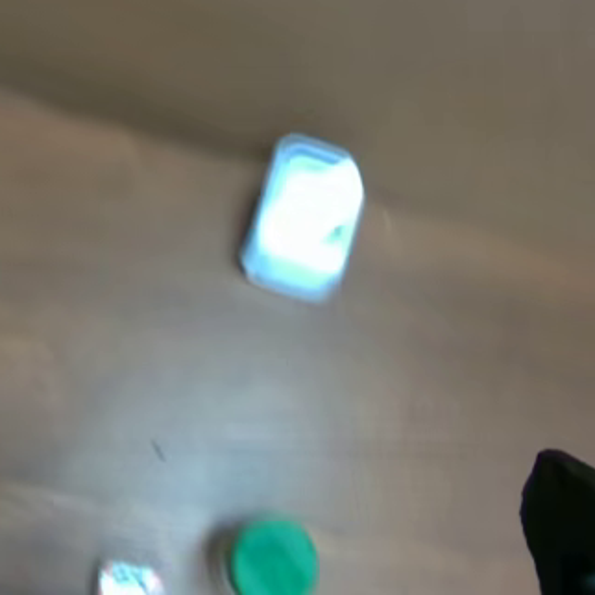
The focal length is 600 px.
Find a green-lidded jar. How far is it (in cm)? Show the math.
Location: (270, 551)
Endpoints: (224, 556), (316, 556)
Size in pixels = 316 - 224 = 92 px
Real size ≈ 7.0 cm
Depth = focal length * real size / size in pixels = 600 * 7.0 / 92 = 45.7 cm
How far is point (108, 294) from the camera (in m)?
0.583
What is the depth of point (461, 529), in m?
0.574
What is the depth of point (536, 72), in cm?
51.7
